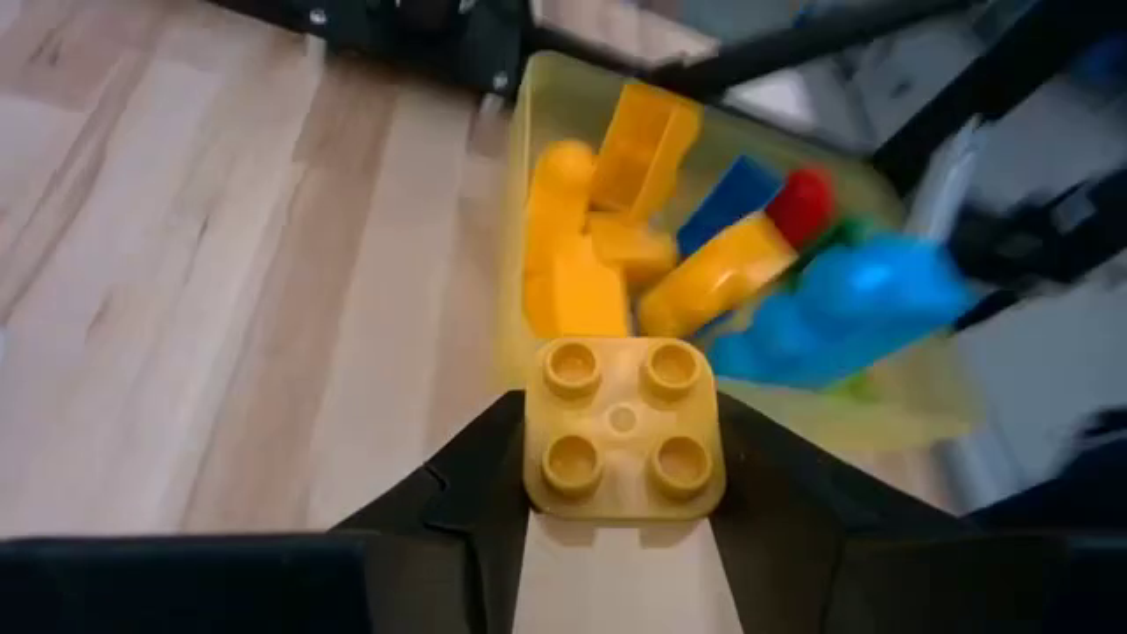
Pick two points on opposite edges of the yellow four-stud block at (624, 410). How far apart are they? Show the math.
Real span: about 3.1 cm
Edges: (624, 337), (624, 520)
Span in the image = 520 - 337 = 183 px
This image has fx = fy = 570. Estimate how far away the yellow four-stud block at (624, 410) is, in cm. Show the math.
Distance from the camera = focal length * real span / span in the image = 570 * 3.1 / 183 = 9.7 cm
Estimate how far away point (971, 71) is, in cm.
37.4
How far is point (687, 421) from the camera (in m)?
0.094
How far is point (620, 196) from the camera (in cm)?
30.6
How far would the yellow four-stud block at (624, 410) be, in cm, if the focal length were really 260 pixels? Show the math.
Distance from the camera = focal length * real span / span in the image = 260 * 3.1 / 183 = 4.4 cm
